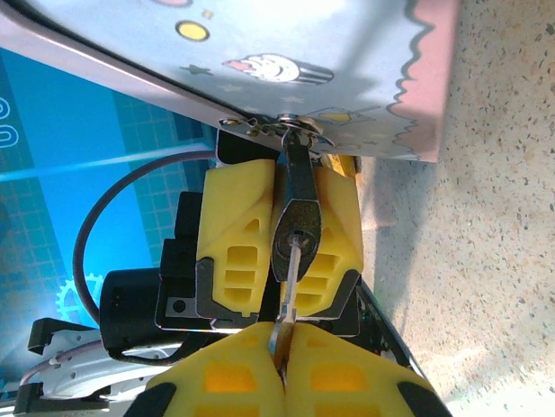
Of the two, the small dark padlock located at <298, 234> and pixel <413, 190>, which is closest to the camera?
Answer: small dark padlock located at <298, 234>
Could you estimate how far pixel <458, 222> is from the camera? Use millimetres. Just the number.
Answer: 221
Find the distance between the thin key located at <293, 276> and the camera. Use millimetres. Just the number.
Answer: 98
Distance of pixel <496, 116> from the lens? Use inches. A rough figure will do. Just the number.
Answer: 7
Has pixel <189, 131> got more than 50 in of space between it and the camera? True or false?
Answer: False
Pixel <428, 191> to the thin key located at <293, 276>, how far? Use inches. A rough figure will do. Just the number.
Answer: 8
